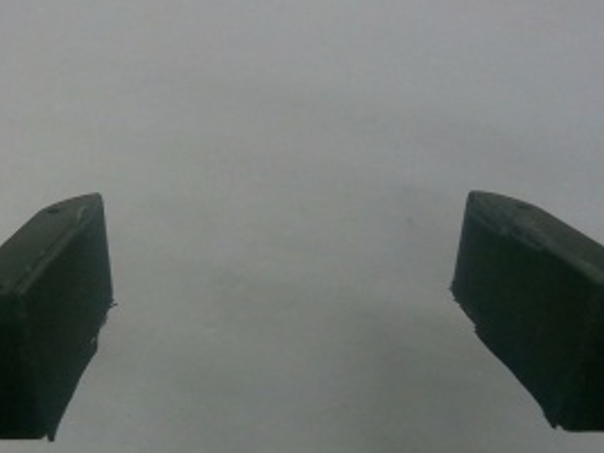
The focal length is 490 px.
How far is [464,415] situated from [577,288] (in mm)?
56

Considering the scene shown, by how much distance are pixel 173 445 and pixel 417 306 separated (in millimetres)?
68

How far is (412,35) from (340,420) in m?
0.127

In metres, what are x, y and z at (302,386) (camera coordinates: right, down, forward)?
(0.000, 0.038, 0.118)

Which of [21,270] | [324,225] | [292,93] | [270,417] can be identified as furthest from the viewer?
[292,93]

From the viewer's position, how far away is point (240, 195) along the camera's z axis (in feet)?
0.463

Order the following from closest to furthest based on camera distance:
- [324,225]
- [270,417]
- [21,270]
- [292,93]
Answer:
[21,270], [270,417], [324,225], [292,93]

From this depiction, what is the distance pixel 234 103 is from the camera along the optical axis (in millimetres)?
156

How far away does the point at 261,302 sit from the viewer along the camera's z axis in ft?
0.417

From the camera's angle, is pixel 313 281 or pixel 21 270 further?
pixel 313 281

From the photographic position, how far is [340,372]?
0.120m

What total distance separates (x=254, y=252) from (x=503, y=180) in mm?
74

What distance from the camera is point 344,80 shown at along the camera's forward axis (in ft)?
0.531

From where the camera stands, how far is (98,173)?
142 millimetres

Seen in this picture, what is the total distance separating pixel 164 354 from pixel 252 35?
0.368 feet

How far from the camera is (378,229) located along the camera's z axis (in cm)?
13.8

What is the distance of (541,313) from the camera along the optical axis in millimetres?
81

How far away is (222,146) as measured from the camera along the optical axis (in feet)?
0.488

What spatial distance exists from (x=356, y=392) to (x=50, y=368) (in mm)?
73

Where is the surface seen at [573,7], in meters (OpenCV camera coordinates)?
(0.092, -0.075, 0.179)

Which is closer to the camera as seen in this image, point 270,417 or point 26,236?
point 26,236

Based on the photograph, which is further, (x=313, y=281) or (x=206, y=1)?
(x=206, y=1)

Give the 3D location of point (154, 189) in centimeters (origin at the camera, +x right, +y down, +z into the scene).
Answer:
(-4.3, -1.1, 14.1)
